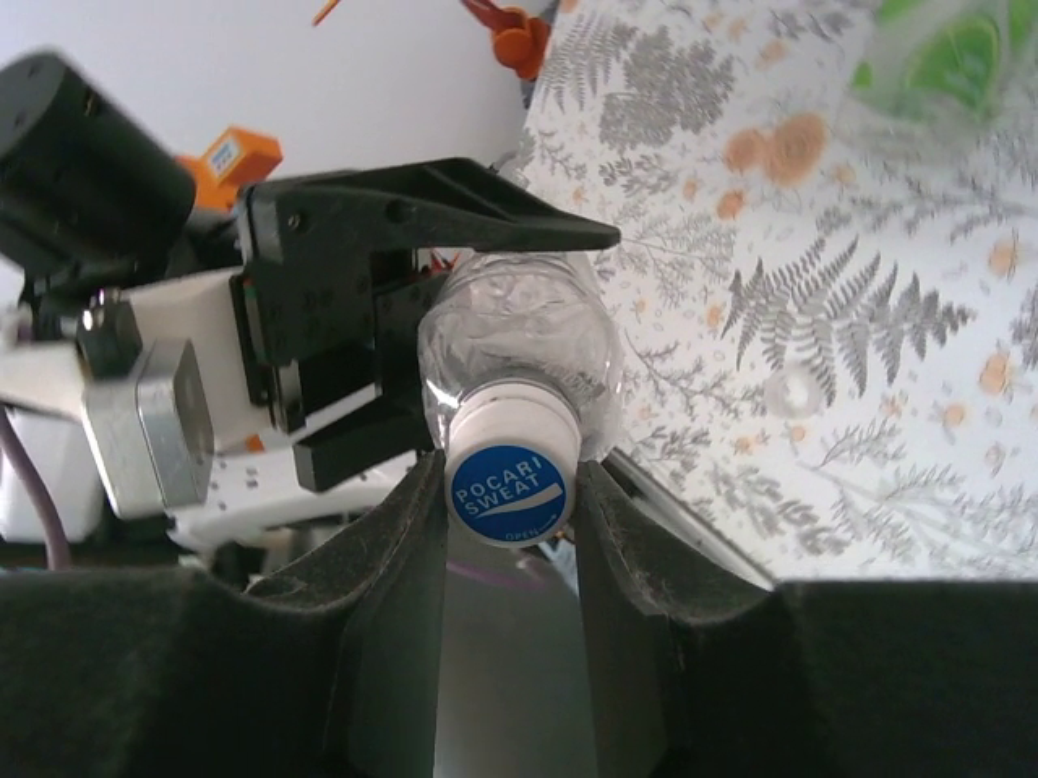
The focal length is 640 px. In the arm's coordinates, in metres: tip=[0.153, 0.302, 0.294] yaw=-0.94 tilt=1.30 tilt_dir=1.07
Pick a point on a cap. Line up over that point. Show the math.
Cap: pixel (508, 469)
Where the gripper would land: (1017, 490)
Offset right in the image ~ 0.012 m (as if seen from straight overhead; perspective puts the point's pixel left of the landing spot)
Offset up in the image ~ -0.002 m
Image right, in the arm's axes = (cos(yaw), sin(yaw)) = (cos(-0.94), sin(-0.94)) = (0.590, -0.808)
Image up, in the arm's axes = (-sin(yaw), cos(yaw)) = (0.808, 0.590)
Move = offset right * image right + offset up * image up = 0.012 * (0.590, -0.808) + (-0.002) * (0.808, 0.590) = (0.005, -0.011) m
Goal = tip + move = (0.153, 0.302) + (0.005, -0.011) = (0.158, 0.291) m
Length of the move = sqrt(0.005**2 + (-0.011)**2) = 0.012 m
Lined up before the move (within 0.02 m)? 0.012 < 0.02, so yes
